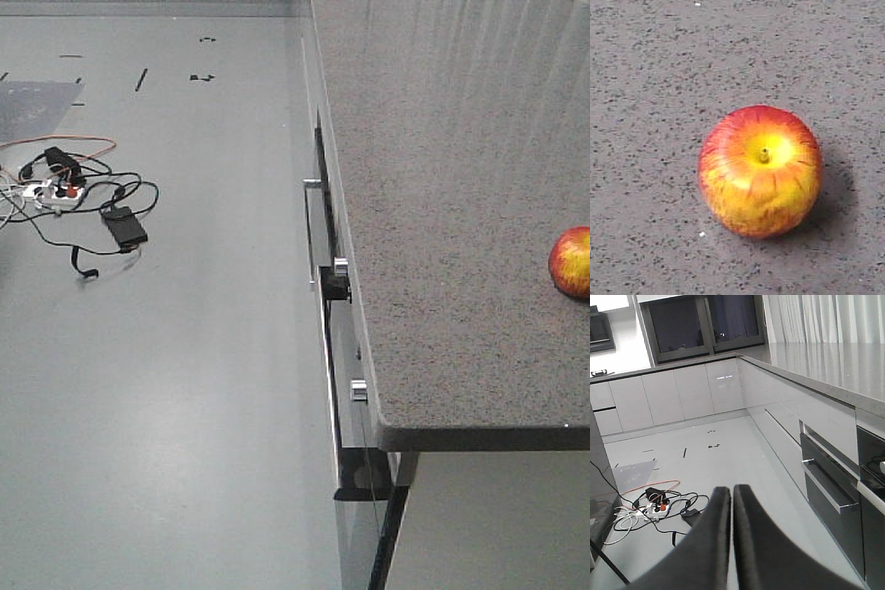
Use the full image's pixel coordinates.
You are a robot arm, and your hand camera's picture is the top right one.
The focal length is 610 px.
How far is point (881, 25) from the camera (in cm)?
47.4
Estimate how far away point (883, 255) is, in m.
0.380
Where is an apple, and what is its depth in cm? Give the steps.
Location: (761, 170)
Edge pixels: (760, 106), (760, 237)
Size in the image = 237 - 106 = 131 px
Real size ≈ 7.5 cm
Distance from the camera = focal length * real size / size in the image = 610 * 7.5 / 131 = 34.9 cm
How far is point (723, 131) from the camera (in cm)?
34.9
